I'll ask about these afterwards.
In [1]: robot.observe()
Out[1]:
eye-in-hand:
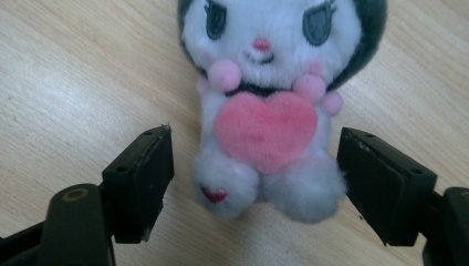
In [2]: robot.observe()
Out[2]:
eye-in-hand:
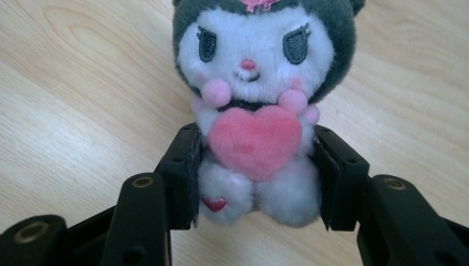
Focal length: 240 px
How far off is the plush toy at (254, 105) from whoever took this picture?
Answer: 71 mm
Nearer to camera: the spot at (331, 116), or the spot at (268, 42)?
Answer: the spot at (268, 42)
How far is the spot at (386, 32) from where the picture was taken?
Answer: 191 mm
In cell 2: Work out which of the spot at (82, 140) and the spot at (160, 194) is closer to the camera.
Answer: the spot at (160, 194)
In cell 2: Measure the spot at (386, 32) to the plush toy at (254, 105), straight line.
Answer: 181 mm
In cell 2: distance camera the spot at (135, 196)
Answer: 62 mm
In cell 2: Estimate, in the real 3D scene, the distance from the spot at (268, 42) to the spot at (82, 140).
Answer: 152 mm
